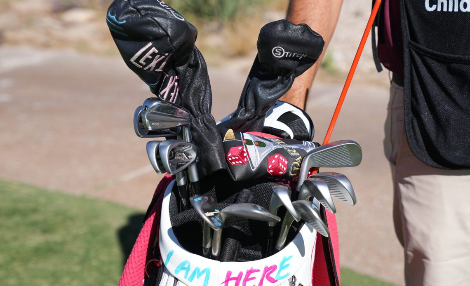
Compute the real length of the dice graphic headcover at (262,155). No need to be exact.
15 cm

